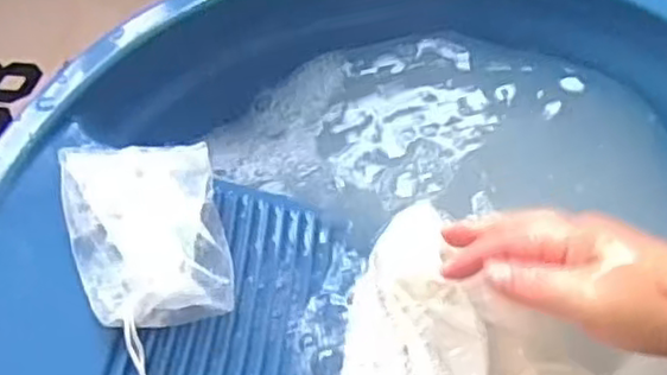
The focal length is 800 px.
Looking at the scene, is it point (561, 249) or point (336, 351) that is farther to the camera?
point (336, 351)

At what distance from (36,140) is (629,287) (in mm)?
323

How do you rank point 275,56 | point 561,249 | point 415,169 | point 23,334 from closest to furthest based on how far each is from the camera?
point 561,249 < point 23,334 < point 415,169 < point 275,56

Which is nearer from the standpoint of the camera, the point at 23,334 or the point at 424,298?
the point at 23,334

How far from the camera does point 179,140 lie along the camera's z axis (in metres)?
0.527

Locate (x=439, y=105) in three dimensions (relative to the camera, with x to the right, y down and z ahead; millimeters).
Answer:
(70, -54, 526)

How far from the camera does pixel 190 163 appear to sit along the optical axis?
46.9 cm

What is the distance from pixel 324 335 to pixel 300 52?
0.205 metres

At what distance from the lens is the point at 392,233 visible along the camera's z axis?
0.476 m

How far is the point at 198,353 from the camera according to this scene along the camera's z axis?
1.413ft

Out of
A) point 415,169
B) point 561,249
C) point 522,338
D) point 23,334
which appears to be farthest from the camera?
point 415,169

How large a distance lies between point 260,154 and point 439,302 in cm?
15.6

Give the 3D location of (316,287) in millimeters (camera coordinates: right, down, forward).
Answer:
(-10, 59, 468)

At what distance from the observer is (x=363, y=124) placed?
0.525 metres

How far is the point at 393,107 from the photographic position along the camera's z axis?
0.529 metres

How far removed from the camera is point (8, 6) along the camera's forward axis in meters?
0.832

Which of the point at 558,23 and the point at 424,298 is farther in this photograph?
the point at 558,23

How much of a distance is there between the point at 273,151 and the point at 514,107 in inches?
6.31

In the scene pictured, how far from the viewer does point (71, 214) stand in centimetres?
43.2

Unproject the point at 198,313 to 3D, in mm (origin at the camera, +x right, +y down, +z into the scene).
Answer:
(-73, 69, 438)

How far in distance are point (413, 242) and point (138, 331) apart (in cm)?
16.4

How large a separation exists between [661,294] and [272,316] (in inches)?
8.46

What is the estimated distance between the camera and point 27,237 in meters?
0.430
